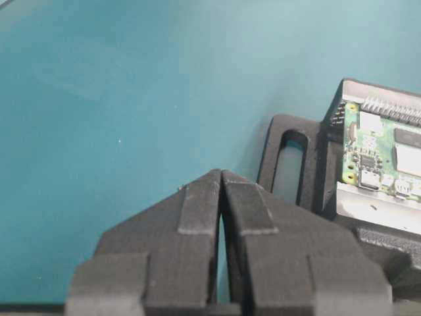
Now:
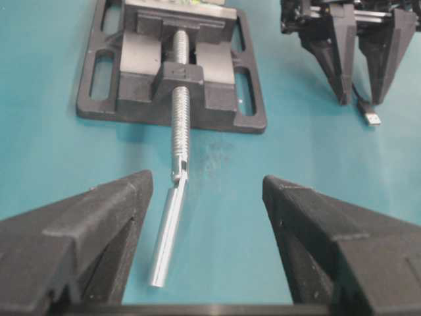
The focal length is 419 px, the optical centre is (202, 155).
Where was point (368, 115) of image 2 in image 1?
out of view
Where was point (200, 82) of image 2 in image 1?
out of view
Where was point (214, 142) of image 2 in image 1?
out of view
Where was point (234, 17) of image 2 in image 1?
out of view
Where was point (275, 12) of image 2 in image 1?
out of view
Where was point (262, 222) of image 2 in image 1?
out of view
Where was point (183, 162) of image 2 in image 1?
out of view
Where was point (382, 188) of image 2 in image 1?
out of view
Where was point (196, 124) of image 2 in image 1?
out of view
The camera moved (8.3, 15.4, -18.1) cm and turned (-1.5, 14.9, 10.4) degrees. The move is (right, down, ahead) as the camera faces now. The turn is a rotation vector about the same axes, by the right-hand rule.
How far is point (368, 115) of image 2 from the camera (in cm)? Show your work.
Same point in image 1: out of view, so can't triangulate
Depth by eye ≈ 41.4 cm
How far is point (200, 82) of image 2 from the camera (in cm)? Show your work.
Same point in image 1: out of view, so can't triangulate
Depth by eye ≈ 32.4 cm
